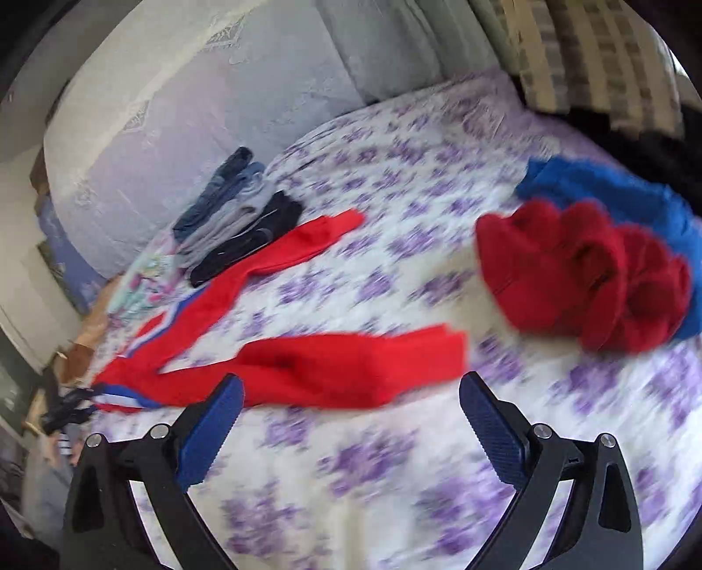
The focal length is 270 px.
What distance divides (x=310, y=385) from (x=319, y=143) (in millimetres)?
668

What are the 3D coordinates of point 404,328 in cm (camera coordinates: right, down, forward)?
(4.6, 2.6, 24.2)

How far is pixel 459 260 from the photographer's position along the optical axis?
0.896ft

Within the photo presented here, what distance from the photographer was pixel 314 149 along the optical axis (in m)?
0.654

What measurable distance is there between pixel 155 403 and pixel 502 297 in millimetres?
435

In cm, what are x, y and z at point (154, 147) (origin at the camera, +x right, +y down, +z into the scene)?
(-71.6, -54.7, 66.0)

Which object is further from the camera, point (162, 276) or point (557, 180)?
point (162, 276)

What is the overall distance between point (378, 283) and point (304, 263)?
152 mm

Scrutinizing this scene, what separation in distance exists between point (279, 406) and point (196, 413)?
0.167 metres

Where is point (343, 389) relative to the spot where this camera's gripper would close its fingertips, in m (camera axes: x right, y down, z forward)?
(-0.008, 0.030, 0.065)

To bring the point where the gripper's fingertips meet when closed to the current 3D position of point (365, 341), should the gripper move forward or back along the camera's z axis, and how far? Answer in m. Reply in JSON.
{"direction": "forward", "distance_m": 0.072}

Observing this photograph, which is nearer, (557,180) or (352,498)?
(352,498)

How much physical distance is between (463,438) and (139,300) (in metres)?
0.819

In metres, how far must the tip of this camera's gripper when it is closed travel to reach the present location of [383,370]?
0.059

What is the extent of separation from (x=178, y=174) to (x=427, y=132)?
833 millimetres

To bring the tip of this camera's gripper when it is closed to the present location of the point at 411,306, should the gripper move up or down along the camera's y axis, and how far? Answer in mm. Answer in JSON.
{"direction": "up", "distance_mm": 29}

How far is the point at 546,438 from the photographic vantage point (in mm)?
58

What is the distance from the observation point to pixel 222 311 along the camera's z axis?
40.5cm

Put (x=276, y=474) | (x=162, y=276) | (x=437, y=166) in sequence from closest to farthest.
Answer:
(x=276, y=474)
(x=437, y=166)
(x=162, y=276)

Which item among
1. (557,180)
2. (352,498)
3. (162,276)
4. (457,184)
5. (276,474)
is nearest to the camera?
(352,498)

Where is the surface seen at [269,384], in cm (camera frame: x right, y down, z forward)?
(-7.3, 7.5, 22.2)

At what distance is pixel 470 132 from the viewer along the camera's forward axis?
507 millimetres

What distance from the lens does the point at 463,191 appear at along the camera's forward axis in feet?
1.237

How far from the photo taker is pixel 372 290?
0.989ft

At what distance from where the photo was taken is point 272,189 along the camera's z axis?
0.575m

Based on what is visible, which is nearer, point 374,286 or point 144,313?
point 374,286

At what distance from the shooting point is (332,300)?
31.9cm
